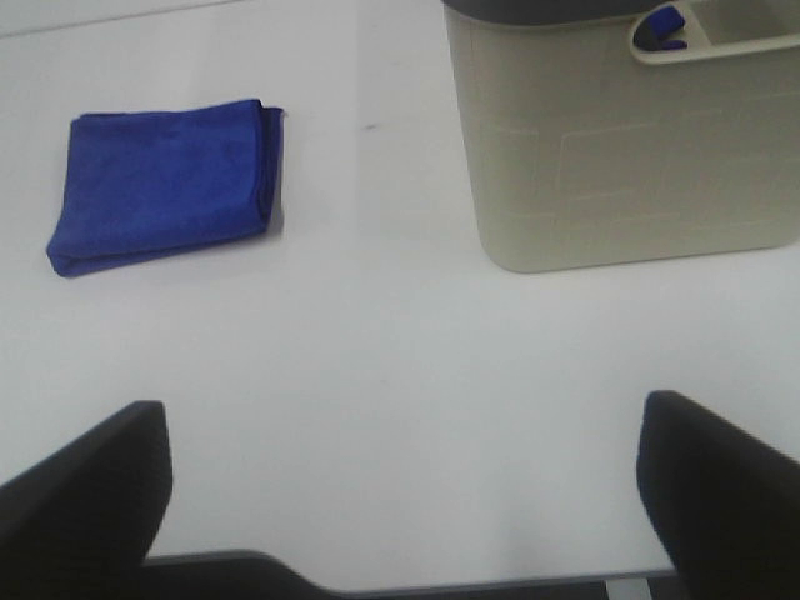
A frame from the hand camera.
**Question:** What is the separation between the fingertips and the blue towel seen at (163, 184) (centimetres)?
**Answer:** 41.4

